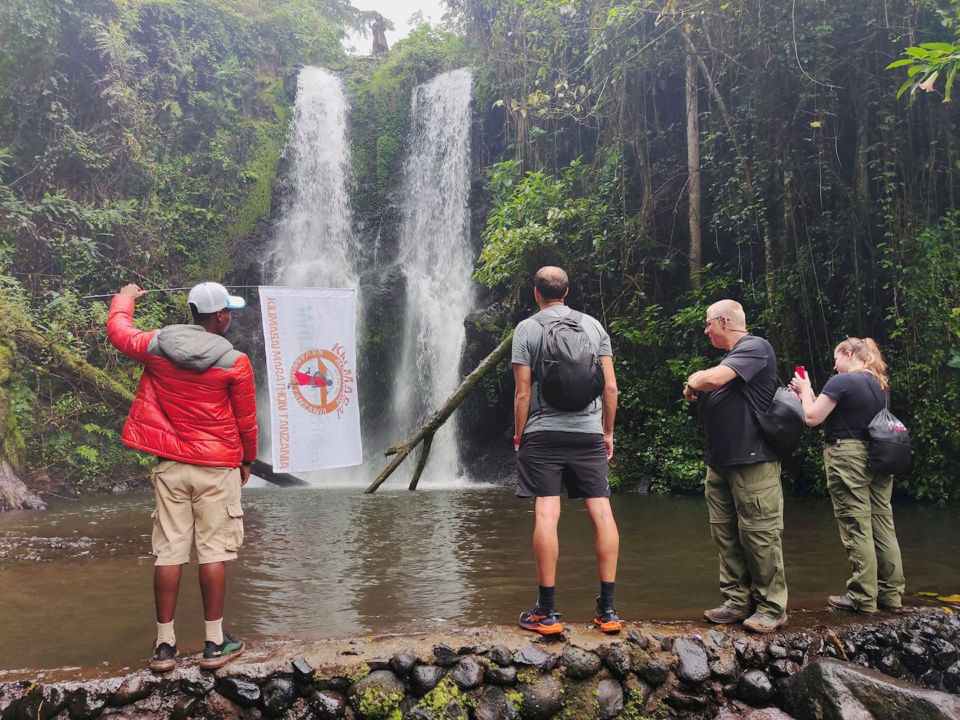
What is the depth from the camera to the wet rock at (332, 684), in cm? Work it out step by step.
Edge pixels: (315, 682), (350, 684)
True span parallel to the image plane ≈ 15.1 cm
Apparent span = √((350 − 315)² + (684 − 682)²) = 35 px
Focal length ≈ 660 px
Distance from the camera = focal length × true span / apparent span = 660 × 15.1 / 35 = 284.7 cm
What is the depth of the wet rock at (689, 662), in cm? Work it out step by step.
Edge pixels: (688, 637), (688, 683)
True span parallel to the image plane ≈ 21.5 cm
Apparent span = 683 − 637 = 46 px
Distance from the camera = focal length × true span / apparent span = 660 × 21.5 / 46 = 308.5 cm
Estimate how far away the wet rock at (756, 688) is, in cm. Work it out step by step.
Edge pixels: (736, 689), (775, 689)
True span parallel to the image plane ≈ 17.9 cm
Apparent span = 775 − 736 = 39 px
Distance from the camera = focal length × true span / apparent span = 660 × 17.9 / 39 = 302.9 cm
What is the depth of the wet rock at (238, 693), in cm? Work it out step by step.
Edge pixels: (219, 681), (259, 700)
True span parallel to the image plane ≈ 18.6 cm
Apparent span = √((259 − 219)² + (700 − 681)²) = 44 px
Distance from the camera = focal length × true span / apparent span = 660 × 18.6 / 44 = 279.0 cm
